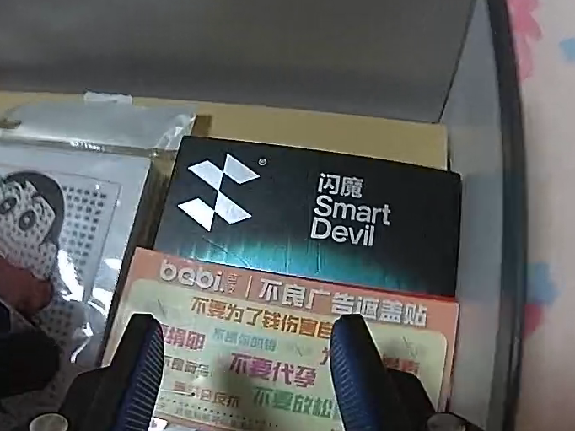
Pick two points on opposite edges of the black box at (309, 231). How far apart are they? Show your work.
Real size ~ 4.3 cm
Endpoints: (303, 276), (322, 151)
Apparent size = sqrt((322 - 303)**2 + (276 - 151)**2) = 126 px
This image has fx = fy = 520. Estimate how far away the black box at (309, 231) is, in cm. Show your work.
Distance = focal length * real size / apparent size = 520 * 4.3 / 126 = 17.7 cm
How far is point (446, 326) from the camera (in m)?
0.147
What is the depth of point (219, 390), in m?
0.150
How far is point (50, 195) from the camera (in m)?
0.190
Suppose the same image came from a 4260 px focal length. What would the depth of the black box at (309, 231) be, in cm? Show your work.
Distance = focal length * real size / apparent size = 4260 * 4.3 / 126 = 145.4 cm
